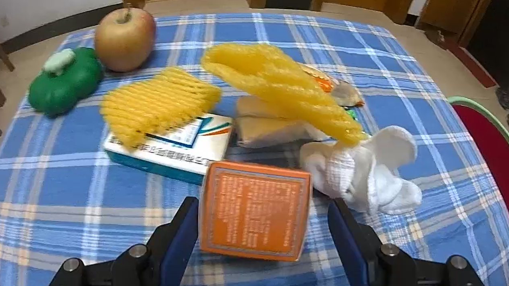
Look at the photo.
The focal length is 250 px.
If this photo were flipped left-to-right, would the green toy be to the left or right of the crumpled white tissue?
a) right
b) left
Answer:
a)
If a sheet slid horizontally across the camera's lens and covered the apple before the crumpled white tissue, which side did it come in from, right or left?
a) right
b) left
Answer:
b)
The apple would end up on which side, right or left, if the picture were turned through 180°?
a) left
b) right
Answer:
b)
